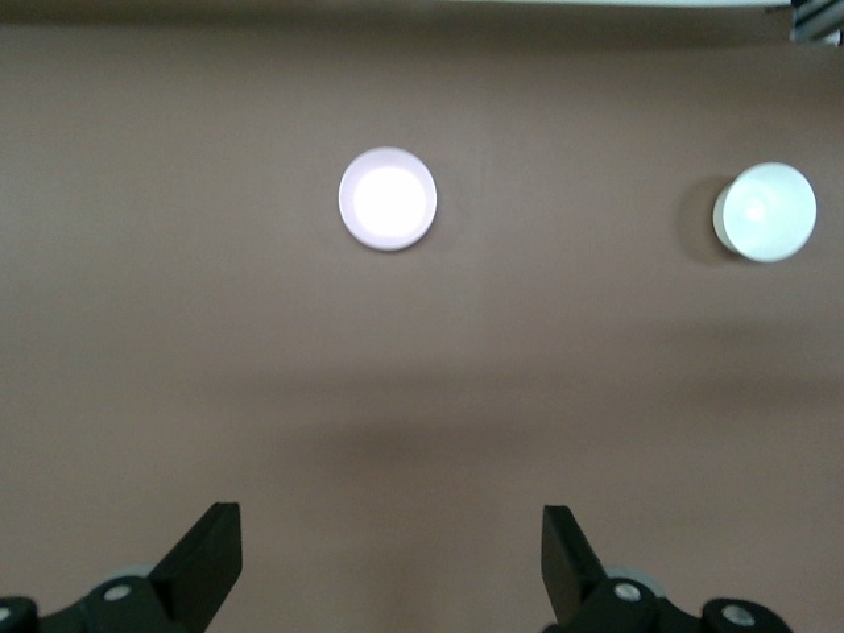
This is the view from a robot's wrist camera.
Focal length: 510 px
Input: is the white bowl at pixel <765, 211> over 5.2 centimetres wide
Output: Yes
Input: What width must the gripper clear to close on the pink bowl at pixel <389, 198>?
Output: 11.7 centimetres
